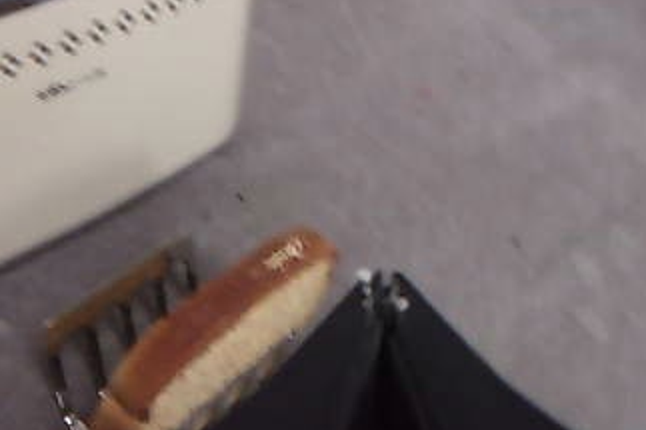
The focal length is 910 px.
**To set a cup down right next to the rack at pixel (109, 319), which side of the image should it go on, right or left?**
Left.

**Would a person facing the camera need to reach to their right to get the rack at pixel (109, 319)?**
Yes.

